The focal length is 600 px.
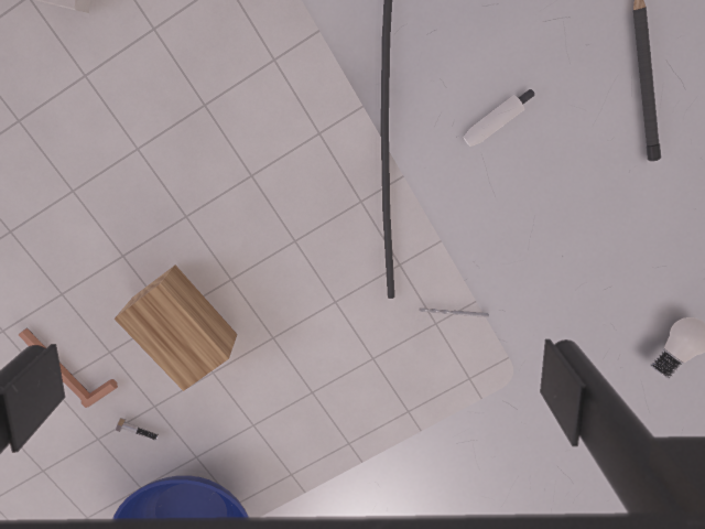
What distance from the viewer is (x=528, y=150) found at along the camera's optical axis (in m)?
0.411

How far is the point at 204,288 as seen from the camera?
1.420 feet

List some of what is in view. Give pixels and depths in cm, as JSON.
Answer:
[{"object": "pencil", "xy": [647, 81], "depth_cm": 39.2}, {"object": "plug", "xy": [497, 118], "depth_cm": 39.2}, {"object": "hex key", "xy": [72, 379], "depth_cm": 44.6}, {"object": "bolt", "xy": [133, 429], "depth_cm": 45.9}, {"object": "bulb", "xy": [681, 345], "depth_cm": 43.8}, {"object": "block", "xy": [177, 328], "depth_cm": 40.0}]

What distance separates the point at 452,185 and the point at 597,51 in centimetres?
12.6

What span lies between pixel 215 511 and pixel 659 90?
0.455m

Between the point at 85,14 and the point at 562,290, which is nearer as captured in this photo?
the point at 85,14

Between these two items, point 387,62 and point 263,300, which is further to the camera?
point 263,300

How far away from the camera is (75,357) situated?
1.465 ft

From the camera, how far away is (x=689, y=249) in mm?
438

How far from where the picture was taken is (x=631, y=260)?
439 mm

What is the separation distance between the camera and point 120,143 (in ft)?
1.310

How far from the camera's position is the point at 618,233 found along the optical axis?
1.418ft

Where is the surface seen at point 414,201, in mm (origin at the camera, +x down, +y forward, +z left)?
(-44, 418, -43)

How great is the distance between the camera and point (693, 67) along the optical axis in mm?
398

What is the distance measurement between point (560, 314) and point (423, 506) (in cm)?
19.6

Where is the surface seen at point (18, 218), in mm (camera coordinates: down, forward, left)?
(-31, 413, 228)

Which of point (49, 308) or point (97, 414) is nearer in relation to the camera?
point (49, 308)

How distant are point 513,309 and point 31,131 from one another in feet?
1.164
